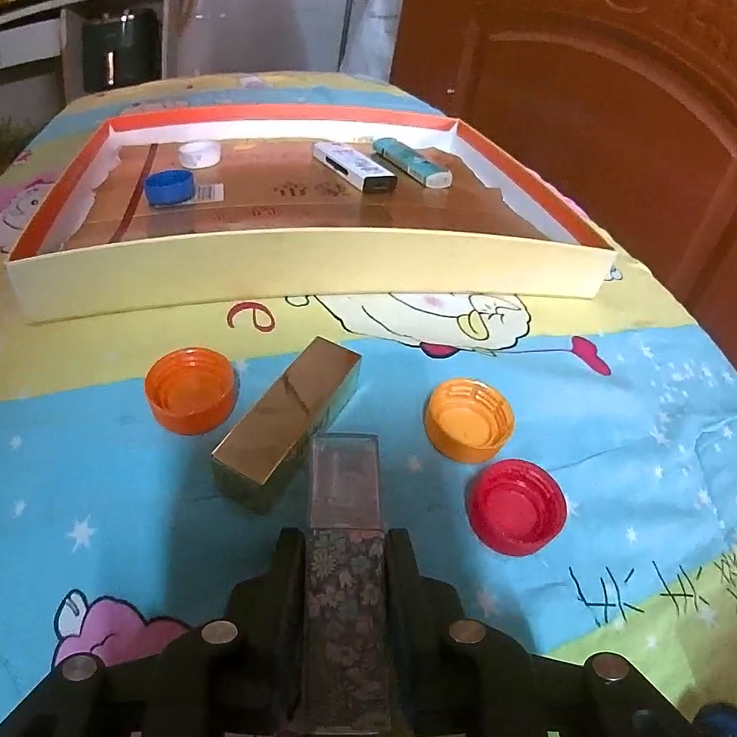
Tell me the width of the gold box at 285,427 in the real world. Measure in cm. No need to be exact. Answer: 2 centimeters or so.
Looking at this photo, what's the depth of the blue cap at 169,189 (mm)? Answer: The depth is 231 millimeters.
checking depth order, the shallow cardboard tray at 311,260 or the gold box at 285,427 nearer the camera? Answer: It looks like the gold box is nearer.
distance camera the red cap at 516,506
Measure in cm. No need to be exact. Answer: I'd estimate 14 centimeters.
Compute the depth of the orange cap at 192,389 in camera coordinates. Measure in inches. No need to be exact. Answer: That's 6 inches.
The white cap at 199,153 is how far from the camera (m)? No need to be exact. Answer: 0.27 meters or so.
